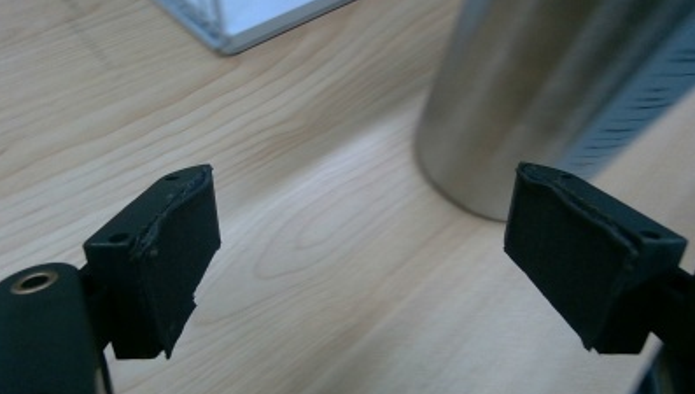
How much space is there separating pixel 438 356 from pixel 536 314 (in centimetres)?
4.8

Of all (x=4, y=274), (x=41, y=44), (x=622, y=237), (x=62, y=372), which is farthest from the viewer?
(x=41, y=44)

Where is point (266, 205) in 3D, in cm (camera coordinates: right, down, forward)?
(-3.8, 0.4, 17.6)

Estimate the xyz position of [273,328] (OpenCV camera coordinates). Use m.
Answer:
(-0.029, 0.051, 0.146)

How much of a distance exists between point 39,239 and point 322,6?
211 millimetres

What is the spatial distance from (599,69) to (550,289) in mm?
74

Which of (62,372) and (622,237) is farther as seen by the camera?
(622,237)

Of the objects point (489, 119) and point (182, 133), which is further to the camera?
point (182, 133)

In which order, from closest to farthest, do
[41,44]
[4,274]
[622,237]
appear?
1. [622,237]
2. [4,274]
3. [41,44]

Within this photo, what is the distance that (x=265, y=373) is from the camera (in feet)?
0.451

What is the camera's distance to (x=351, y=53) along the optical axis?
24.4 cm

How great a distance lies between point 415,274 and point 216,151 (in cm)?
11.4

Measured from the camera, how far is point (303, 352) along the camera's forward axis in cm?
14.3

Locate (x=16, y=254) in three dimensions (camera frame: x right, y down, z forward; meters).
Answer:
(-0.135, 0.024, 0.151)

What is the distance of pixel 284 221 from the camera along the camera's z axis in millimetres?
172

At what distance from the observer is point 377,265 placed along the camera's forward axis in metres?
0.166

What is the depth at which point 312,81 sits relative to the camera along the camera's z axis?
0.226 m

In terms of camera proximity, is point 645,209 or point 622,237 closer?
point 622,237

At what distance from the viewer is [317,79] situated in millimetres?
227

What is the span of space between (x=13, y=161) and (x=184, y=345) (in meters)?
0.126

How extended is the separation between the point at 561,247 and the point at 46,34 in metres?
0.292

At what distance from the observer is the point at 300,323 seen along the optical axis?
0.148m

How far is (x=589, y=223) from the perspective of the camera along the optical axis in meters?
0.075
